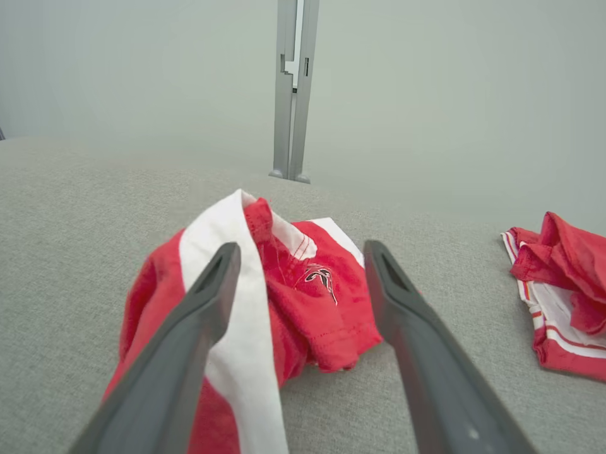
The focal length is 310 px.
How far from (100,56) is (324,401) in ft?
3.094

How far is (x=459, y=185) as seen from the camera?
0.707 meters

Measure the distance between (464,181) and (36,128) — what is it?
1239 millimetres

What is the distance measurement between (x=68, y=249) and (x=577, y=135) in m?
0.836

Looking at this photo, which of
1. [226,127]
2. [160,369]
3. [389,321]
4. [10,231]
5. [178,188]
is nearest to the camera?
[160,369]

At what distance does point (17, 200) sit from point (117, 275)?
202 millimetres

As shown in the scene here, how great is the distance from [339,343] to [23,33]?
1.136m

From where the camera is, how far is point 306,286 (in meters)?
0.233

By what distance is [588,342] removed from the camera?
0.789ft

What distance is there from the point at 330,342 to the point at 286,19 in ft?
2.151

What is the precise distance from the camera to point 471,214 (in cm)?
73.3

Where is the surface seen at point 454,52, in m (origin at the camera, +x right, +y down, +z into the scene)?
(0.281, -0.324, 0.580)

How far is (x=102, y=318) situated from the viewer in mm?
224

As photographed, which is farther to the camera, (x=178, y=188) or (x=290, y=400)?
(x=178, y=188)

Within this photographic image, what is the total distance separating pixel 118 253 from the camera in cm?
27.9

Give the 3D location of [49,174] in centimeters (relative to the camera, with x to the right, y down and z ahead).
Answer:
(-34.0, -7.0, 39.6)

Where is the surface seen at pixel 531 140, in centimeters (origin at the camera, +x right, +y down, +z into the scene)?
(45.3, -17.1, 62.4)

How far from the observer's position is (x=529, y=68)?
0.563m

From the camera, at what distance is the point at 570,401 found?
211mm

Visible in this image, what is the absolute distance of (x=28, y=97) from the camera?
87.4cm

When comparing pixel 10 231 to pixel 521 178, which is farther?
pixel 521 178

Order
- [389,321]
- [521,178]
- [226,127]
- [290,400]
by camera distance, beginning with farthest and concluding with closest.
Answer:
[226,127] > [521,178] > [290,400] > [389,321]

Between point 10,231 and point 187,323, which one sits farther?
point 10,231
